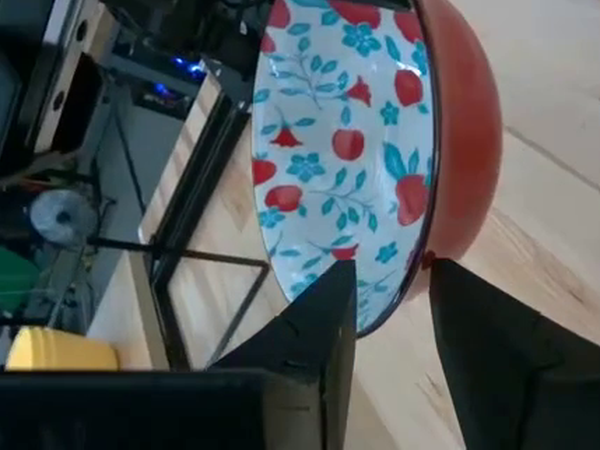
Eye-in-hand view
fingertips to the yellow bowl located at column 46, row 350: 307 millimetres
